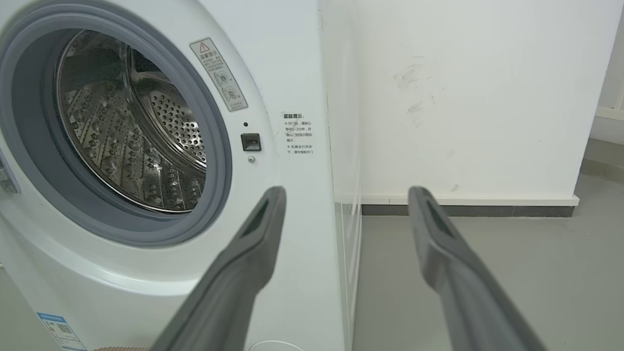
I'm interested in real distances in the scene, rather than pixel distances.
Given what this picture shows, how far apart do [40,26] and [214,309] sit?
47.1 cm

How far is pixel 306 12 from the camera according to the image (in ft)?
0.961

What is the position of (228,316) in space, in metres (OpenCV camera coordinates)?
(-0.018, 0.031, 0.069)

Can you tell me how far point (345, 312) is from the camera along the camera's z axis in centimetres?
48.9

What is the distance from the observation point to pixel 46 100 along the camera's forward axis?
19.64 inches

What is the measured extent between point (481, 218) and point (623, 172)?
2.136ft

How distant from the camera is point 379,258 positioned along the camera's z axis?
2.868 feet

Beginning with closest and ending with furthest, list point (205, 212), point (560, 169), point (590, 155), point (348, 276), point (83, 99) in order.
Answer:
point (205, 212), point (348, 276), point (83, 99), point (560, 169), point (590, 155)

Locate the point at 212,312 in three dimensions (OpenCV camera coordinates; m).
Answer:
(-0.021, 0.029, 0.067)

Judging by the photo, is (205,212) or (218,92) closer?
(218,92)

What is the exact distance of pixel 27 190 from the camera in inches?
19.84

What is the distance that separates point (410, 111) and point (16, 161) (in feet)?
2.844

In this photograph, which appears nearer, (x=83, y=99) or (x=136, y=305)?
(x=136, y=305)

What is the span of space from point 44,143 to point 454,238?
2.026 ft

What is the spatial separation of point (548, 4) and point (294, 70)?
2.677ft

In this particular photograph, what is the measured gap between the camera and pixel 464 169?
0.937 m

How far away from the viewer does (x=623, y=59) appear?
1.066 metres

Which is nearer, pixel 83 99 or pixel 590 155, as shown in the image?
pixel 83 99

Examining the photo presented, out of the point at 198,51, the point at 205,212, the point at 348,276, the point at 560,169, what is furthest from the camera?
the point at 560,169

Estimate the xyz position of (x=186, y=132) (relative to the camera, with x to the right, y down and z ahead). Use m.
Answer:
(-0.323, -0.111, 0.830)

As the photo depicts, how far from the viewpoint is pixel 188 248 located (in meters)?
0.488

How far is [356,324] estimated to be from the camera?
686 mm

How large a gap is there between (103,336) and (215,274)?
0.711 meters
